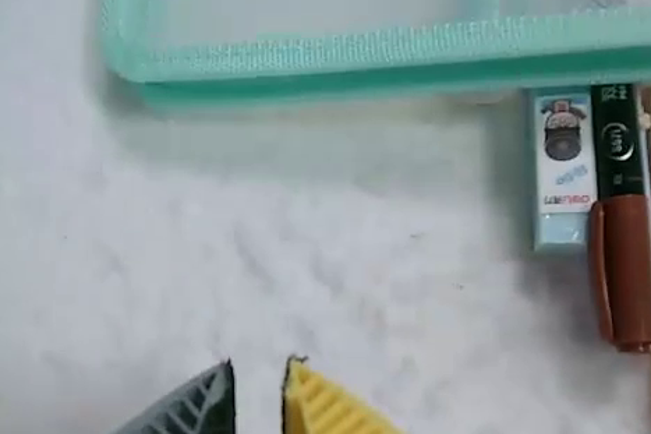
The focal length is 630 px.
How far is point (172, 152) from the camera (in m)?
0.217
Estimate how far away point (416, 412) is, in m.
0.184
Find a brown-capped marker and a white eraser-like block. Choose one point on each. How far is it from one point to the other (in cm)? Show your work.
Brown-capped marker: pixel (623, 254), depth ≈ 16.4 cm
White eraser-like block: pixel (561, 170), depth ≈ 17.7 cm
Difference in the image plane ≈ 2.6 cm
Depth difference = 17.7 − 16.4 = 1.3 cm
Total distance = √(difference in the image plane² + depth difference²) = √(2.6² + 1.3²) = 2.9 cm
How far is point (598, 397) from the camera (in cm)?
17.6
